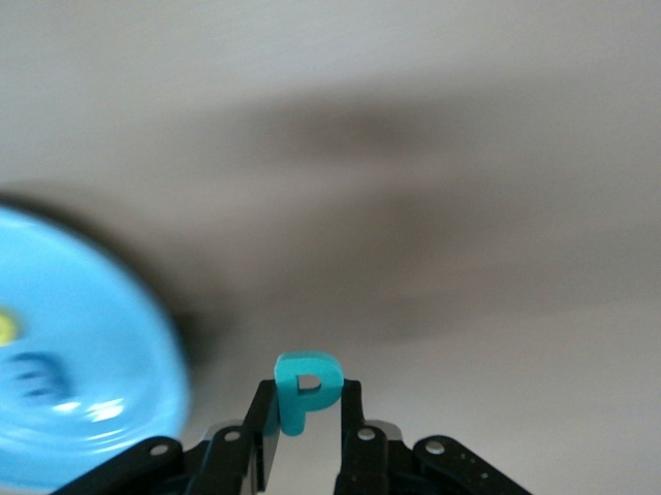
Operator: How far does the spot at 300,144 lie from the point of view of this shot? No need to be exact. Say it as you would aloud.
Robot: seven inches
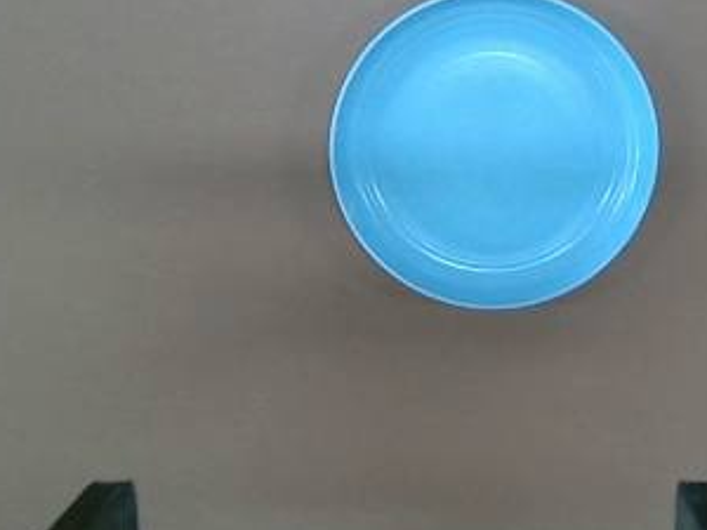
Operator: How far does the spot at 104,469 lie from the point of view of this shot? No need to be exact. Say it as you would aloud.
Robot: twenty-six inches
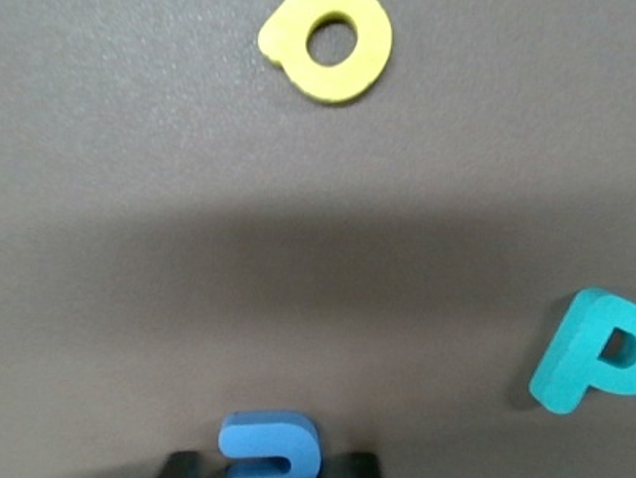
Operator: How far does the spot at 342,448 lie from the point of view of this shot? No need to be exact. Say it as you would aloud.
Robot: six inches
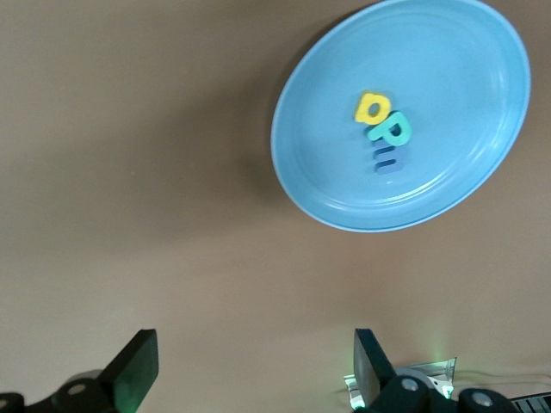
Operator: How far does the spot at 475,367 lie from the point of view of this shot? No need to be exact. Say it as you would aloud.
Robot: twenty-three inches
